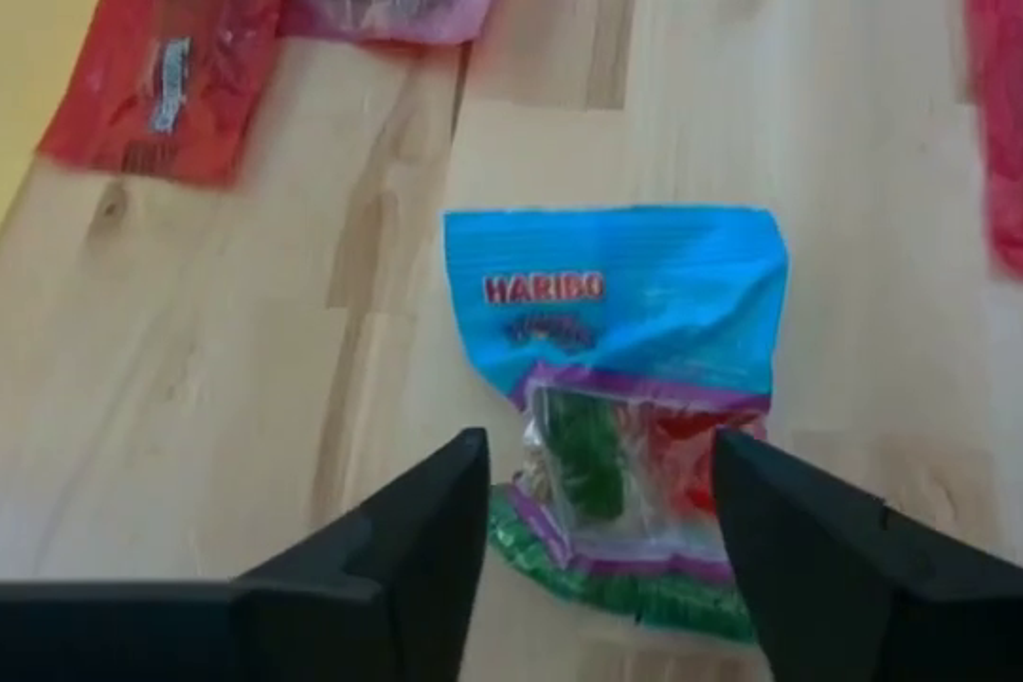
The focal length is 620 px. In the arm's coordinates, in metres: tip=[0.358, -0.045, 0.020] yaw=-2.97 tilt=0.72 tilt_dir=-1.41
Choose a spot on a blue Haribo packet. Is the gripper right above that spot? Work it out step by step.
Blue Haribo packet: pixel (618, 323)
Where the gripper would land: (604, 453)
Error right in the image: about 0.003 m
Error up in the image: about 0.024 m
Image right, in the arm's axes = (cos(yaw), sin(yaw)) = (cos(-2.97), sin(-2.97)) = (-0.985, -0.171)
Image up, in the arm's axes = (-sin(yaw), cos(yaw)) = (0.171, -0.985)
Move = error right * image right + error up * image up = 0.003 * (-0.985, -0.171) + 0.024 * (0.171, -0.985) = (0.001, -0.024) m
Goal = tip + move = (0.358, -0.045) + (0.001, -0.024) = (0.359, -0.069) m
Length of the move = sqrt(0.001^2 + (-0.024)^2) = 0.024 m
Lined up (within 0.02 m)? 0.024 >= 0.02, so no
